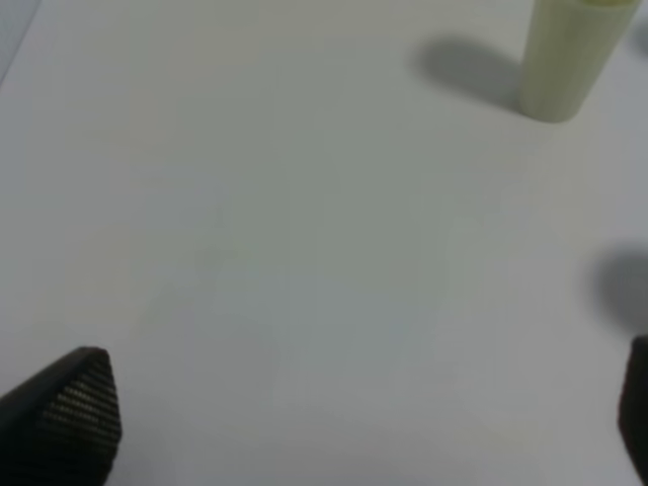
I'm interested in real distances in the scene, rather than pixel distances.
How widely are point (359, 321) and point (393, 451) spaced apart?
7.7 cm

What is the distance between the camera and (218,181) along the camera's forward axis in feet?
1.42

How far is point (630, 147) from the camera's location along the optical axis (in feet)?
1.46

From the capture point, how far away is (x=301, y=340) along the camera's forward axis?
1.155 feet

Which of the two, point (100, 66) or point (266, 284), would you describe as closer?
point (266, 284)

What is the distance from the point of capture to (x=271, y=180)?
43.2 centimetres

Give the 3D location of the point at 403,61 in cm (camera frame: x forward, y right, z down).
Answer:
(51.3, 6.7, -14.8)

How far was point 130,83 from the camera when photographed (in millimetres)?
503

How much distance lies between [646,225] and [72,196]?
1.251 ft

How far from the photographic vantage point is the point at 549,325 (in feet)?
1.17

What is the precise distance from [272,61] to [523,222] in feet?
0.82

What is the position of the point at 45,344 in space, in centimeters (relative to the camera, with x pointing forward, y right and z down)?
(35.3, -15.8, 6.0)

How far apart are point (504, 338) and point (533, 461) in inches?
2.71

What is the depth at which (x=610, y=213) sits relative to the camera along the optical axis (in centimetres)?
40.8

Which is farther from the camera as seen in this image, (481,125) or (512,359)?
(481,125)

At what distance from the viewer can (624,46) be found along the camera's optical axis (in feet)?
1.69

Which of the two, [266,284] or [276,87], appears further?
[276,87]

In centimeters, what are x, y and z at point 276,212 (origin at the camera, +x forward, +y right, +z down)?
(41.3, -3.1, -1.8)

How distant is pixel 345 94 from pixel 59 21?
27.9 centimetres

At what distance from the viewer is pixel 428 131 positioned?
1.511 ft

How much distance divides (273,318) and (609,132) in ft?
0.94
